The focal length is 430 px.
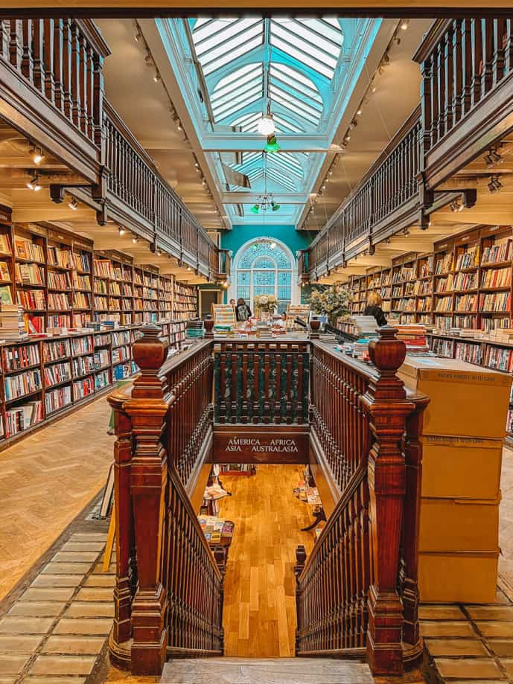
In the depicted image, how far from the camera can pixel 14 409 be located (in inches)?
193

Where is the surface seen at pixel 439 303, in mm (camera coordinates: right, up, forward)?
(3008, 636, 7035)

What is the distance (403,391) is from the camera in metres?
1.54

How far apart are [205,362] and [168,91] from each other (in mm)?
5381

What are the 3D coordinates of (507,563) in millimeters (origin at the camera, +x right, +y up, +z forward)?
(1432, -1266, 2445)

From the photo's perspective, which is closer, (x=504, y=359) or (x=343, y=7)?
(x=343, y=7)

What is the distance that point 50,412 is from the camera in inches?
223

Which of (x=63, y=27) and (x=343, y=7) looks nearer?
(x=343, y=7)

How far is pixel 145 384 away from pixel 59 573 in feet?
5.04

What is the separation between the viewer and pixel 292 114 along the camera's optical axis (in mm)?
11531

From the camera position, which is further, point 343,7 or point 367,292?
point 367,292

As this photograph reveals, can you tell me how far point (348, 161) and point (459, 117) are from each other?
7.67m

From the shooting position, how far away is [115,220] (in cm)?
514

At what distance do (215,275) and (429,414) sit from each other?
1437 cm

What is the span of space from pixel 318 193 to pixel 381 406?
11630 mm

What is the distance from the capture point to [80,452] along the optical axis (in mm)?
4457

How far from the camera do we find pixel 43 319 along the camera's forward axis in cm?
595

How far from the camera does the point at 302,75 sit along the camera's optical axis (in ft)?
30.0

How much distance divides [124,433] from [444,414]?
4.86ft

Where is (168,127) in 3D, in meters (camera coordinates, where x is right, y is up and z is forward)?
(-1.81, 4.41, 8.80)

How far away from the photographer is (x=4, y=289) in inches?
194

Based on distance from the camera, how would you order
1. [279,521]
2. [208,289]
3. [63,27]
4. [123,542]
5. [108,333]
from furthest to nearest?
[208,289], [108,333], [279,521], [63,27], [123,542]

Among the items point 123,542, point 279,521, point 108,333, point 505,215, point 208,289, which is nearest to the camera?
point 123,542
